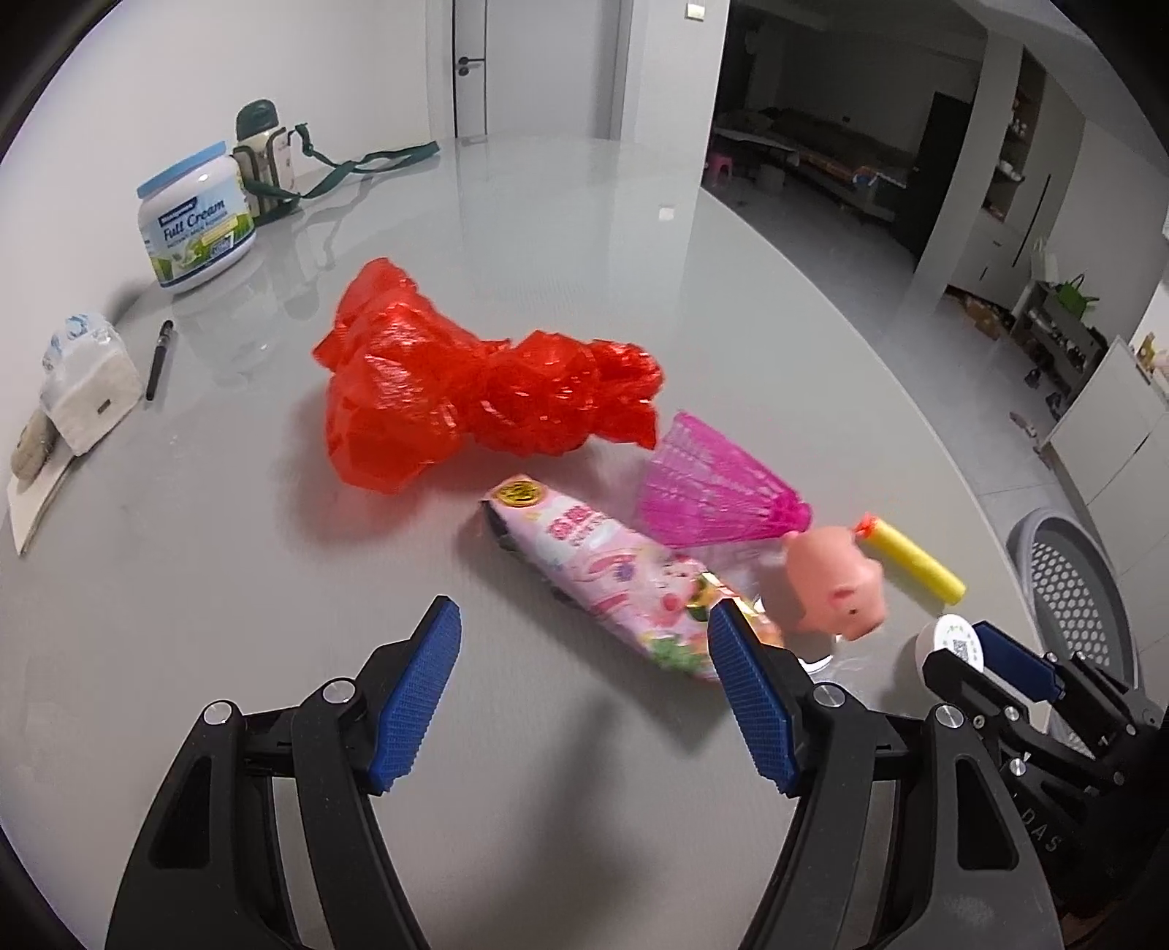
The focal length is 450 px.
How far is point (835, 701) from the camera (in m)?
0.07
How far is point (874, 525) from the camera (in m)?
0.17
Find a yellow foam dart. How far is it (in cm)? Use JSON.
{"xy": [878, 532], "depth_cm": 17.4}
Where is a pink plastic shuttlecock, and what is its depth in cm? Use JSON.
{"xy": [728, 483], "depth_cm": 15.7}
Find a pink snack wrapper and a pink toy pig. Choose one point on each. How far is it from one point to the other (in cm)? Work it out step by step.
Pink snack wrapper: pixel (651, 595), depth ≈ 14.2 cm
Pink toy pig: pixel (834, 579), depth ≈ 13.9 cm
Offset across the image ≈ 6.7 cm
Depth offset = 14.2 - 13.9 = 0.3 cm
Straight-line distance = √(offset across the image² + depth offset²) = √(6.7² + 0.3²) = 6.7 cm
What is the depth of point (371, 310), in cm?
14.5
